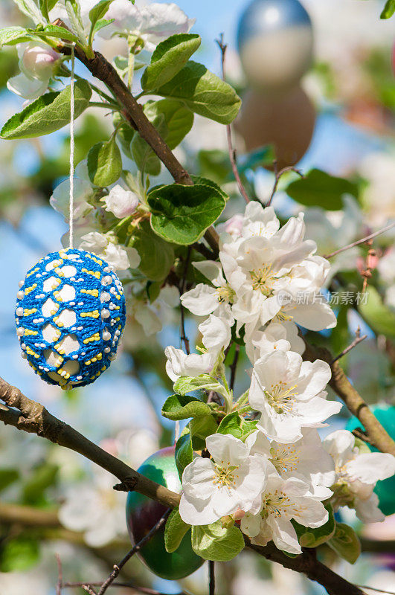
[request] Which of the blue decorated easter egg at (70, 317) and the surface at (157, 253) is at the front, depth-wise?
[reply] The blue decorated easter egg at (70, 317), I think.
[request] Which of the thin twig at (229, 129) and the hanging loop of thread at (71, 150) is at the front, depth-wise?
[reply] The hanging loop of thread, I think.
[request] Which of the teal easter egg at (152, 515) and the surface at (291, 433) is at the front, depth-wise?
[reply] The surface at (291, 433), I think.
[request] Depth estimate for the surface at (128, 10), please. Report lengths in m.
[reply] Estimated at 0.432m.
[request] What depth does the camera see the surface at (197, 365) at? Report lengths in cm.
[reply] I'd estimate 39.5cm.
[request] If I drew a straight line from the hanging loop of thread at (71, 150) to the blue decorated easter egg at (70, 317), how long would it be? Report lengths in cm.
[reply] Somewhere around 7.0cm.
